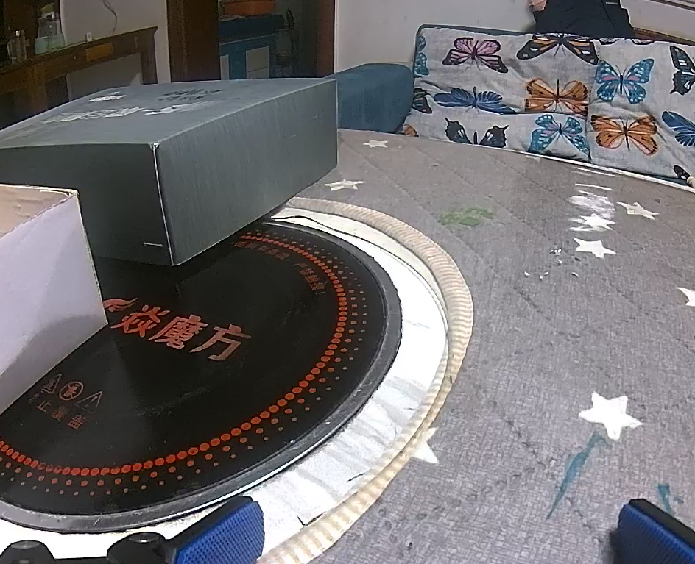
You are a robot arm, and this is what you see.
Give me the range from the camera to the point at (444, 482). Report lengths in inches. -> 6.1 inches
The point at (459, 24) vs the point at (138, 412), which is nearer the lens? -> the point at (138, 412)
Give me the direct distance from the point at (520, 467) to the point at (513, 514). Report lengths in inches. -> 0.8 inches
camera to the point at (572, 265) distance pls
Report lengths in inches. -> 10.8 inches
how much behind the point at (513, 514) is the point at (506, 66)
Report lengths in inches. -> 58.0 inches
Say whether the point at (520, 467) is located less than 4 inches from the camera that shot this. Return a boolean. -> false
